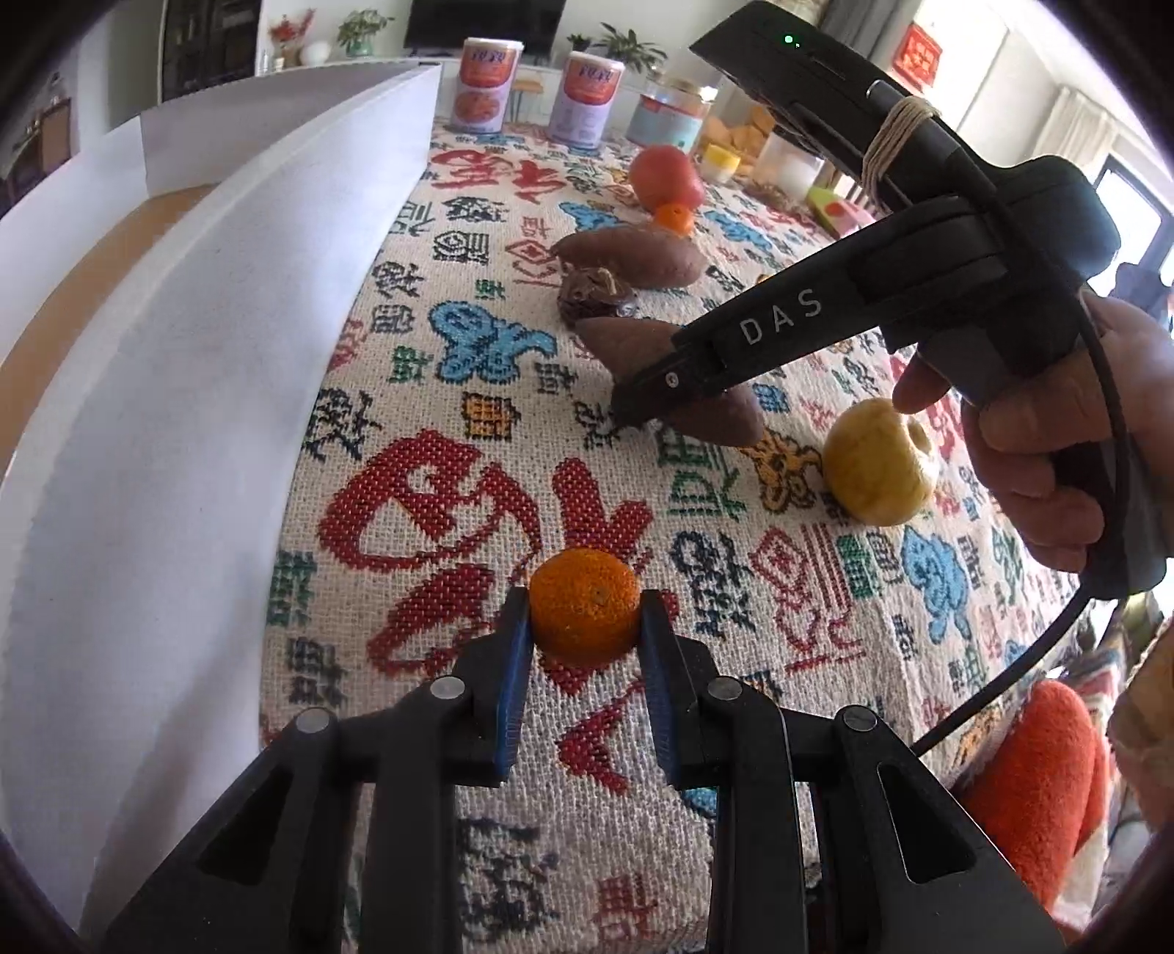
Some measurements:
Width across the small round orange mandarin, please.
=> 2.6 cm
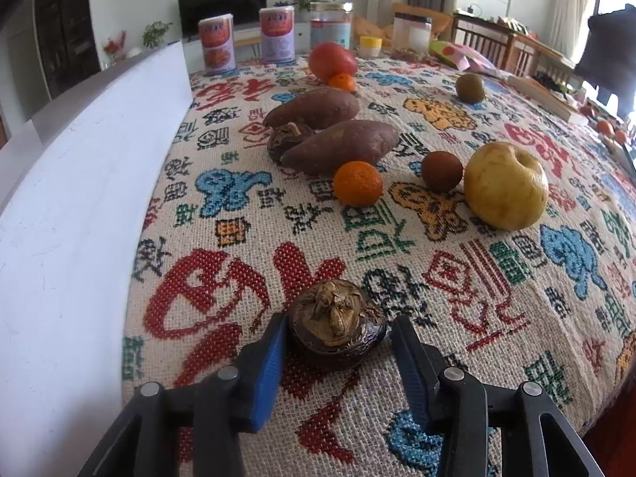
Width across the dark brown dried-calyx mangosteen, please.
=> 3.7 cm
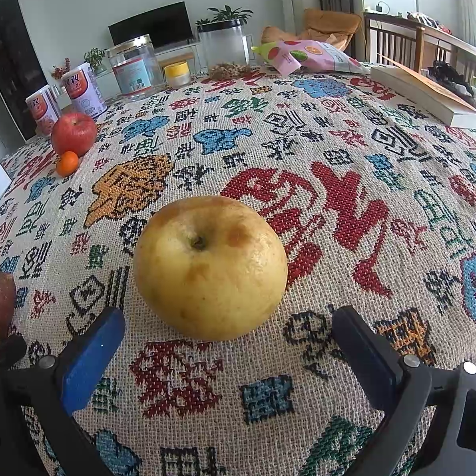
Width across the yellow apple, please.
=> 6.4 cm
